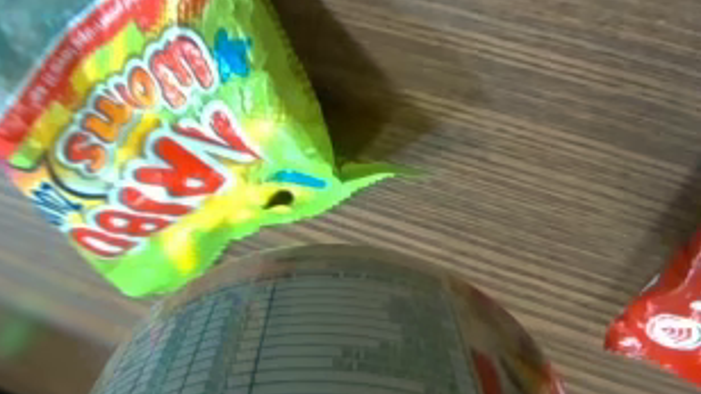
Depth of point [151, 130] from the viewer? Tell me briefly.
Maybe 19.8 cm.
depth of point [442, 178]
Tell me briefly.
20.7 cm.
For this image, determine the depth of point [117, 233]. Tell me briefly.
Depth: 22.4 cm.
